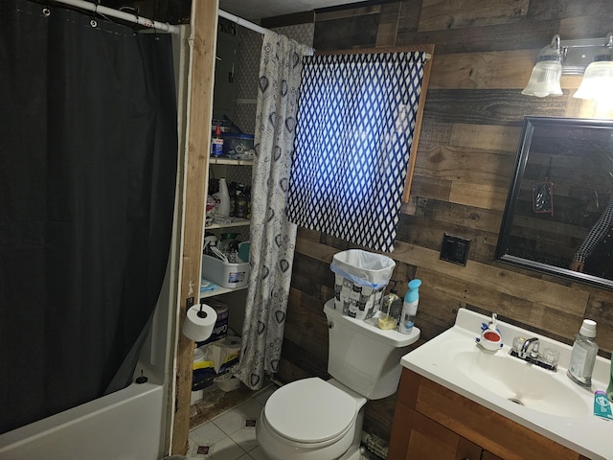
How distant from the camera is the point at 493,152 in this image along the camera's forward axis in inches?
65.1

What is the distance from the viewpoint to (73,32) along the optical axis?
4.17 feet

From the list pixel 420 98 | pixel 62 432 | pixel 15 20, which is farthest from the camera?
pixel 420 98

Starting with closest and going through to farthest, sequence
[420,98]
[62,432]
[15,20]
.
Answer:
[15,20] < [62,432] < [420,98]

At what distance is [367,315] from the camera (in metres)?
1.89

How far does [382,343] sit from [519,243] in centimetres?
70

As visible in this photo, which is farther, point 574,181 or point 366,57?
point 366,57

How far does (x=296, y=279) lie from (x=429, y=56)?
1.39m

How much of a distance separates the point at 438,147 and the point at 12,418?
1.92 metres

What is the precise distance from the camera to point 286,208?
2.35m

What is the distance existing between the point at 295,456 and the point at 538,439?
85 cm

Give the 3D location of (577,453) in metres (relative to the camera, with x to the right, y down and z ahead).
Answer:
(0.76, 0.63, 1.15)

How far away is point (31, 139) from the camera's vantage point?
1.25m

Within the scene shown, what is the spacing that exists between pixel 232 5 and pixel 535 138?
66.1 inches

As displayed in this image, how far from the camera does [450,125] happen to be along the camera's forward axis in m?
1.77

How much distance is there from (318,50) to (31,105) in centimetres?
146

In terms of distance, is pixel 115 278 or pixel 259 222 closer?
pixel 115 278

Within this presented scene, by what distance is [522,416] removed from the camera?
1.22 m

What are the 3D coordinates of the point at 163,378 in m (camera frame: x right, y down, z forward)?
(-0.61, 0.63, 1.74)

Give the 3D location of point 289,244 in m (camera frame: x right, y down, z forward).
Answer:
(-0.10, 0.09, 2.35)

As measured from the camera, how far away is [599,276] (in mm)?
1448

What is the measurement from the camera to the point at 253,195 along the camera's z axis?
220 centimetres

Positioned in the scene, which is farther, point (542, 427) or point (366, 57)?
point (366, 57)
